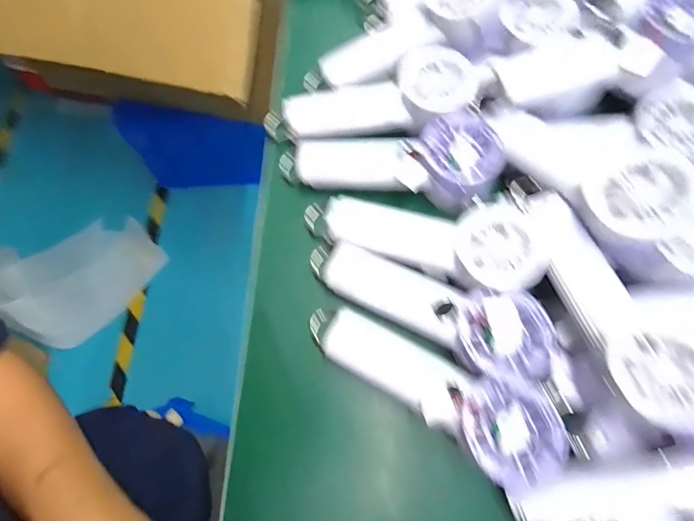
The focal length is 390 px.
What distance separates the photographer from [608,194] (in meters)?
0.28

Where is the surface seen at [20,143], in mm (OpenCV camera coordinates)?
(-1055, -380, 1258)

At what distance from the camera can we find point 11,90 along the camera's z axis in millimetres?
1195

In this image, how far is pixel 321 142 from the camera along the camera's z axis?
14.66 inches

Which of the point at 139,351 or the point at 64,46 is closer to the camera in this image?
the point at 64,46

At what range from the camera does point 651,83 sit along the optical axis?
337 millimetres

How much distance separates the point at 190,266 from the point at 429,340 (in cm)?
91.9

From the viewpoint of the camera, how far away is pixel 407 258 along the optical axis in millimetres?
332

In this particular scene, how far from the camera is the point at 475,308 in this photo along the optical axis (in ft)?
0.96

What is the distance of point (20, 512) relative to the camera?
238mm

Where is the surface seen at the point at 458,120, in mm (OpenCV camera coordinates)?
(97, -122, 340)

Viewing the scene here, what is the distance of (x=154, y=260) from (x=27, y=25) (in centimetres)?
60.7

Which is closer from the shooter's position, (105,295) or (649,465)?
(649,465)

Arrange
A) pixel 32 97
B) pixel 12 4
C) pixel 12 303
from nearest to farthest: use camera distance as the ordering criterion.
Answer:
pixel 12 4 < pixel 12 303 < pixel 32 97

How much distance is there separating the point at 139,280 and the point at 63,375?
285 mm

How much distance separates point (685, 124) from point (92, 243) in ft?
4.04

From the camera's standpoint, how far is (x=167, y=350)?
3.383ft

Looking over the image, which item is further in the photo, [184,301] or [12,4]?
[184,301]

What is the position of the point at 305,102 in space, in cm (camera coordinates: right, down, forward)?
(-4.1, -15.6, 38.4)

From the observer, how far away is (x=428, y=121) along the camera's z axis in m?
0.34

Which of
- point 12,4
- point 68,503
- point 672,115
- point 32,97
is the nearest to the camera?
point 68,503

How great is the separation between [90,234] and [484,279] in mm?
1139

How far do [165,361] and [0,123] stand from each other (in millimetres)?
944
